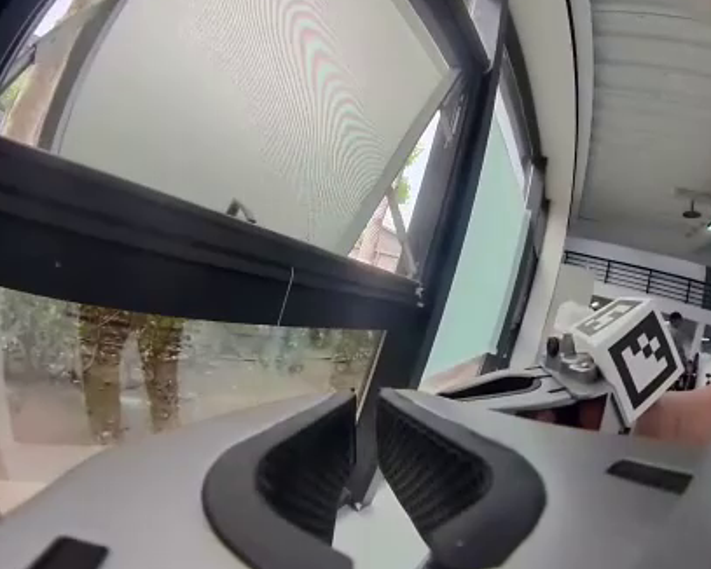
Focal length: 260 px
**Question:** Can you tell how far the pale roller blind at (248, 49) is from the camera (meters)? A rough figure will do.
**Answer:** 0.40 meters

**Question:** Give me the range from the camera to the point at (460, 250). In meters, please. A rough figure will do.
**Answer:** 0.71 meters

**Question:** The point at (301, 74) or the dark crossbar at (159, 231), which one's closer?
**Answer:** the dark crossbar at (159, 231)

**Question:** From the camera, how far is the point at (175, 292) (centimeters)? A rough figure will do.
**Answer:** 26 centimeters

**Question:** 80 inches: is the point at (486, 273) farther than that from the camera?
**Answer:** no

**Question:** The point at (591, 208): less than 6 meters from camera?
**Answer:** yes

